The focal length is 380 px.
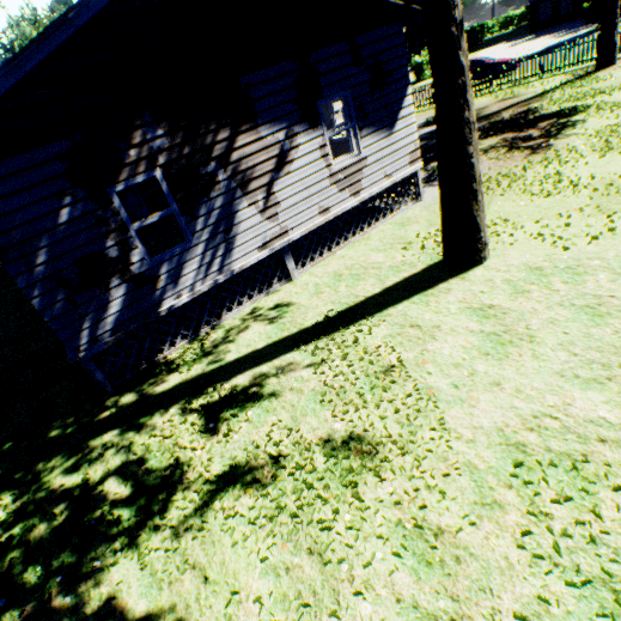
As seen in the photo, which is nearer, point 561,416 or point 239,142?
point 561,416

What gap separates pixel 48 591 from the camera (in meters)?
4.42

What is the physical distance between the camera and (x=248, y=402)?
6308 millimetres

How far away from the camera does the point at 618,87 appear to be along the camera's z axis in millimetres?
15624

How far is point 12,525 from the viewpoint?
17.9 ft

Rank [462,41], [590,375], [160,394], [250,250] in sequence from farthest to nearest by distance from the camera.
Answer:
[250,250] > [160,394] > [462,41] > [590,375]

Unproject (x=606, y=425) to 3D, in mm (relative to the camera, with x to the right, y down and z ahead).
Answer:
(3229, 1267, 4327)

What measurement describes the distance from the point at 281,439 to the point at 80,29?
7.13 m

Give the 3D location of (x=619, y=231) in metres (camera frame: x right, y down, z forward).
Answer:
(5.70, -1.45, 7.41)

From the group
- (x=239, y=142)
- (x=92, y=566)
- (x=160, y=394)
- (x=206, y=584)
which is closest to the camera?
(x=206, y=584)

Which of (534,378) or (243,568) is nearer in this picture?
(243,568)

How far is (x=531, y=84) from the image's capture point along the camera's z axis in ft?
71.3

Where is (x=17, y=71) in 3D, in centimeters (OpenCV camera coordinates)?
(-418, -340, 534)

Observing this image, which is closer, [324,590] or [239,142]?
[324,590]

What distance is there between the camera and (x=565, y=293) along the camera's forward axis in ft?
20.9

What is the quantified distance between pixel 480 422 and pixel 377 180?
7.58 m

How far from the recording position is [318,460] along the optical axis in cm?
496

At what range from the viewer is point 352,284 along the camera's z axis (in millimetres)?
8696

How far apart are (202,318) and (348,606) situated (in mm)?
7135

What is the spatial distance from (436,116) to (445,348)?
399cm

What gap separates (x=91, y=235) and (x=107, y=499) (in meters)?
4.50

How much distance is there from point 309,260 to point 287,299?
1542 mm

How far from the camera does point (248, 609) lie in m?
3.70
